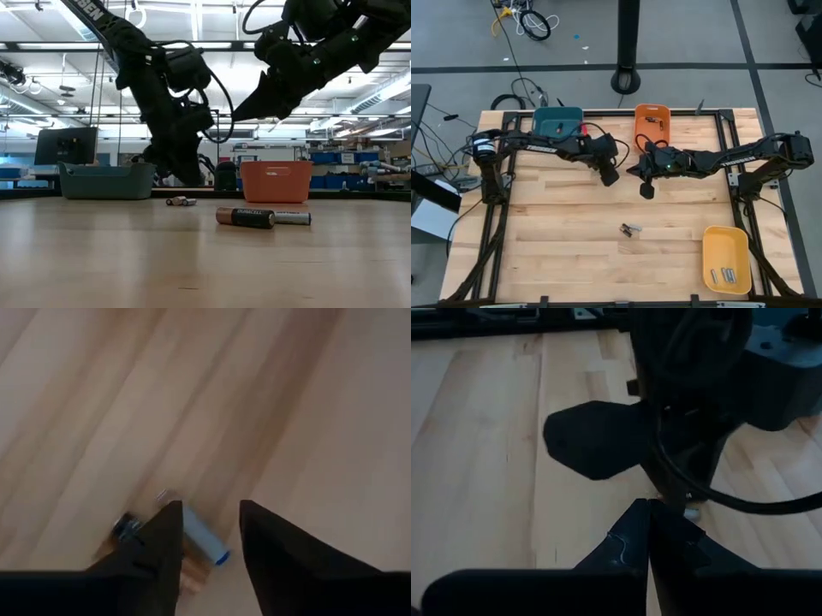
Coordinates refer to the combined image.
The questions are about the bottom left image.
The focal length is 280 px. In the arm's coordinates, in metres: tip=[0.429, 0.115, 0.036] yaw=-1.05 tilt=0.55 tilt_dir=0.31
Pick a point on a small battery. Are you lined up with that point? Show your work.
Small battery: pixel (201, 539)
Going straight down, the gripper lands at: (198, 513)
Error right in the image ~ 0.001 m
Error up in the image ~ -0.012 m
Image right, in the arm's axes = (cos(yaw), sin(yaw)) = (cos(-1.05), sin(-1.05)) = (0.498, -0.867)
Image up, in the arm's axes = (-sin(yaw), cos(yaw)) = (0.867, 0.498)
Move = error right * image right + error up * image up = 0.001 * (0.498, -0.867) + (-0.012) * (0.867, 0.498) = (-0.010, -0.007) m
Target = tip + move = (0.429, 0.115) + (-0.010, -0.007) = (0.419, 0.108) m
Length of the move = sqrt((-0.010)**2 + (-0.007)**2) = 0.012 m
Lined up (within 0.02 m)? 0.012 < 0.02, so yes
